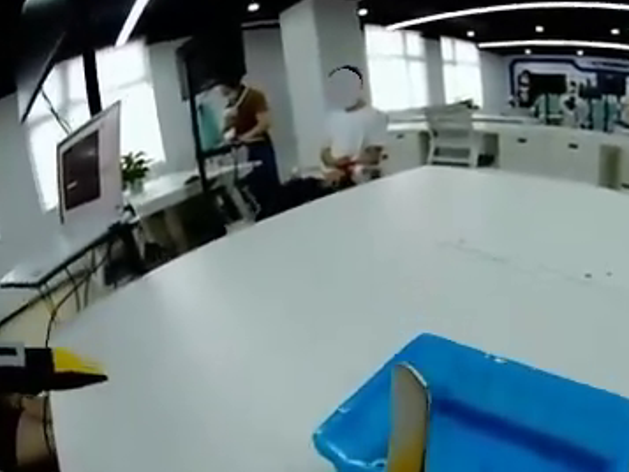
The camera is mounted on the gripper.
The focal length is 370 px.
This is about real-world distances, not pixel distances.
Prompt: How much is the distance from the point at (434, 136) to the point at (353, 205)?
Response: 241.2cm

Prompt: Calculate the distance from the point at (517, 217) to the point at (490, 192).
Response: 19.0cm

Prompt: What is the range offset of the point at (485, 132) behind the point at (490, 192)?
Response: 183.1cm

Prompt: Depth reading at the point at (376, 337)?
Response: 36.3cm

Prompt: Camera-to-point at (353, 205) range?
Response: 85.4cm

